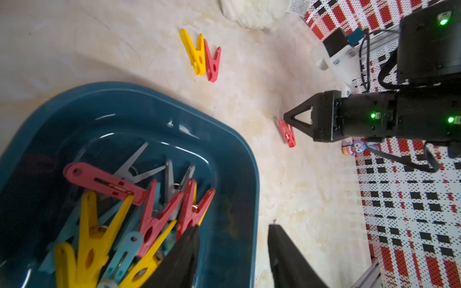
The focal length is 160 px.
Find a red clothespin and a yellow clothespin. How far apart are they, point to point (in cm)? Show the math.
Red clothespin: at (191, 217), depth ≈ 15.4 cm
Yellow clothespin: at (196, 53), depth ≈ 20.9 cm
Offset in the image plane ≈ 17.5 cm
Depth offset = 20.9 − 15.4 = 5.5 cm
Total distance = √(offset in the image plane² + depth offset²) = √(17.5² + 5.5²) = 18.3 cm
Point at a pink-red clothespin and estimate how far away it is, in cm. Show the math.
Location: (285, 128)
Edges: (282, 119), (294, 146)
Apparent span = √((294 − 282)² + (146 − 119)²) = 30 px
Actual span ≈ 5.7 cm
Distance from the camera = focal length × actual span ÷ apparent span = 160 × 5.7 ÷ 30 = 30.4 cm
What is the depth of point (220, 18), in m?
0.266
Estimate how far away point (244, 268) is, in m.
0.145
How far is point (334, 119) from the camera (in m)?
0.217
